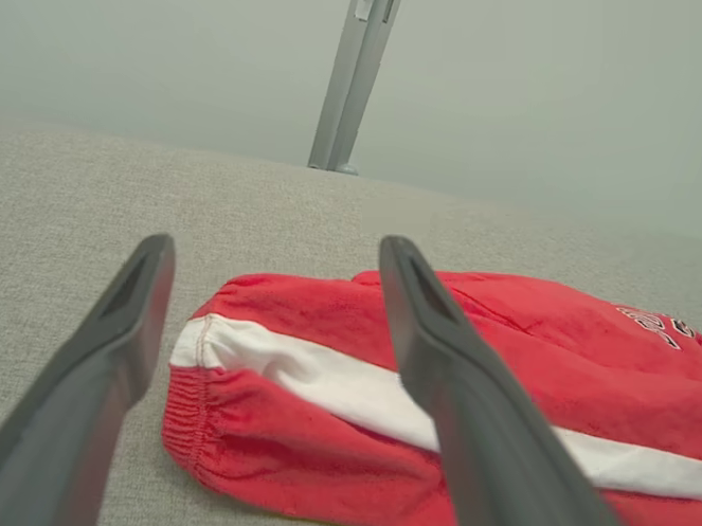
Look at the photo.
[request] Along the viewing direction, how far away is the surface at <36, 213>?
[reply] The camera is 30.3 centimetres from the surface at <36, 213>.
[request] Along the viewing direction, how far away is the surface at <699, 198>?
[reply] The camera is 101.5 centimetres from the surface at <699, 198>.
[request] Along the viewing direction, how far away is the surface at <248, 189>?
[reply] The camera is 41.3 centimetres from the surface at <248, 189>.
[request] Along the viewing direction, how far away is the surface at <136, 104>?
[reply] The camera is 70.8 centimetres from the surface at <136, 104>.
[request] Along the viewing direction, how far away is the surface at <394, 52>?
[reply] The camera is 75.6 centimetres from the surface at <394, 52>.
[request] Along the viewing direction, how far away is the surface at <655, 143>?
[reply] The camera is 92.8 centimetres from the surface at <655, 143>.
[request] What's the distance from my viewpoint to the surface at <577, 165>?
[reply] Estimated at 92.9 centimetres.
[request] Give me the direct distance from the surface at <136, 104> to the surface at <577, 165>.
[reply] My estimate is 72.6 centimetres.
